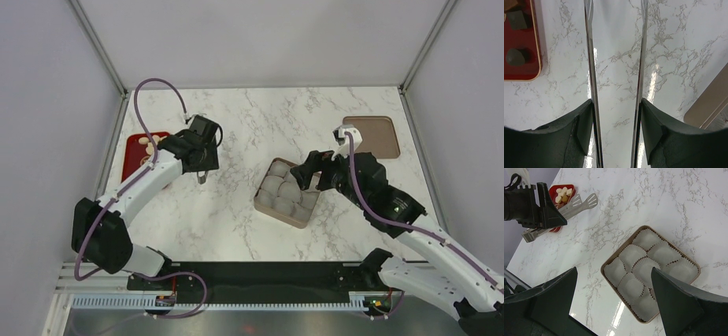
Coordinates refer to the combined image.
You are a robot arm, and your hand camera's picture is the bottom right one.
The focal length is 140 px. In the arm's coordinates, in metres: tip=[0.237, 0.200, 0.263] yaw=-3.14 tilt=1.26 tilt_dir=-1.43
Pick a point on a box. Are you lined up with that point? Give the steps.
Box: at (623, 247)
Where the gripper would land if lowered straight down: (649, 289)
Error right in the picture ≈ -0.060 m
Error up in the picture ≈ 0.119 m
Picture right, in the arm's axes = (cos(yaw), sin(yaw)) = (cos(-3.14), sin(-3.14)) = (-1.000, -0.002)
Picture up, in the arm's axes = (-sin(yaw), cos(yaw)) = (0.002, -1.000)
Move = error right · picture right + error up · picture up = -0.060 · (-1.000, -0.002) + 0.119 · (0.002, -1.000) = (0.060, -0.119) m
Target = tip + move = (0.237, 0.200) + (0.060, -0.119) = (0.297, 0.081) m
Length of the move = √(0.060² + (-0.119)²) = 0.133 m
Lined up (within 0.02 m)? 0.133 ≥ 0.02, so no
